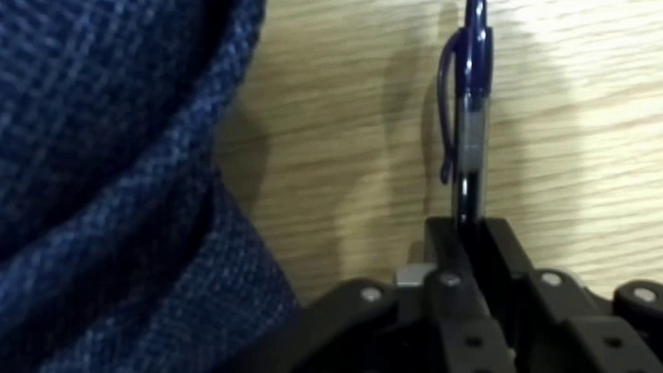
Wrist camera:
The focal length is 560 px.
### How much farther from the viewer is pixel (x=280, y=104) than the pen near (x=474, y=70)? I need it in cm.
~2.7 cm

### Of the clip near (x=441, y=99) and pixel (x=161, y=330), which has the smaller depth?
Pixel (x=161, y=330)

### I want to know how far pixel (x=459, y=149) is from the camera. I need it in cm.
~15.3 cm

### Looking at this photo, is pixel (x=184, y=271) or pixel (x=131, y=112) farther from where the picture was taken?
Pixel (x=184, y=271)

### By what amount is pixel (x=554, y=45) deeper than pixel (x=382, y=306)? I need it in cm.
~5.2 cm

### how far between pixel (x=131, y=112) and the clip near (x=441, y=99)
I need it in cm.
~9.4 cm

